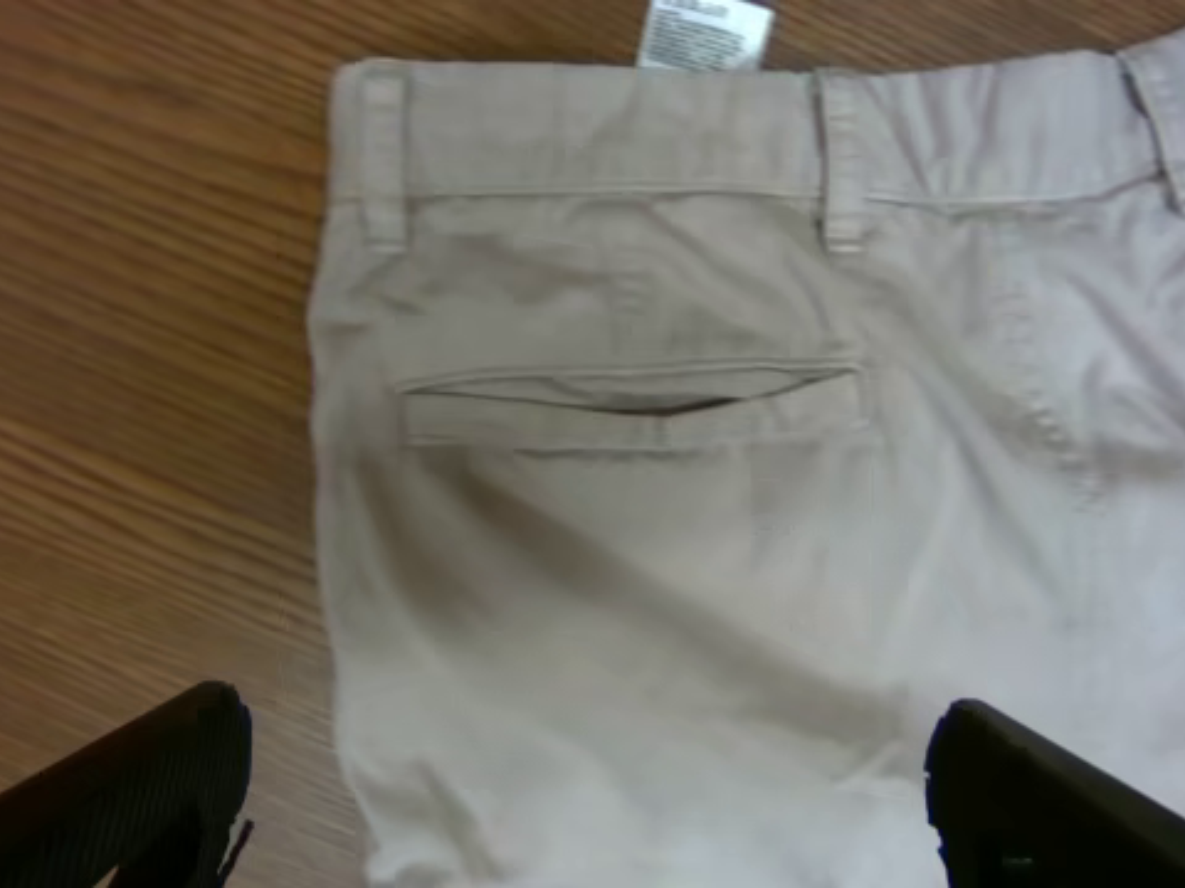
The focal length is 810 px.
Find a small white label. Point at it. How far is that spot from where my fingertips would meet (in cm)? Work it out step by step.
Where the fingertips would meet: at (586, 730), depth ≈ 9.5 cm
Small white label: at (704, 35), depth ≈ 24.6 cm
Ahead = object depth - fingertip depth = 24.6 - 9.5 = 15.1 cm
Right of the fingertips ≈ 3.5 cm
Down from the fingertips ≈ -16.1 cm
Total distance = √(ahead² + right² + down²) = √(15.1² + 3.5² + (-16.1)²) = 22.3 cm
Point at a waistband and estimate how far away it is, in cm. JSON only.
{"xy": [1045, 127], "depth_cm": 25.1}
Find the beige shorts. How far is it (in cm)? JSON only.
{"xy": [848, 398], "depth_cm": 26.6}
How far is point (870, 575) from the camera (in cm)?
27.8
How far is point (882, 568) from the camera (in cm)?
27.7
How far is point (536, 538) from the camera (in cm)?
27.6
